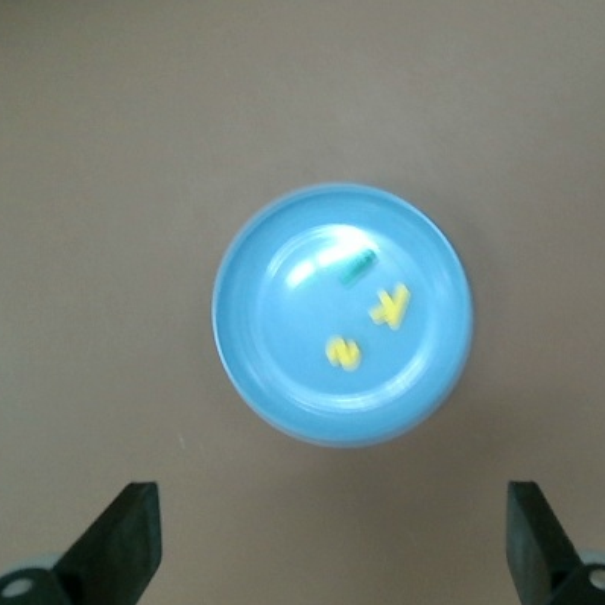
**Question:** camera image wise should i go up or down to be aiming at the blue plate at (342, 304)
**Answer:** up

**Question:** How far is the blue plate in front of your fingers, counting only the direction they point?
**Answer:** 304mm

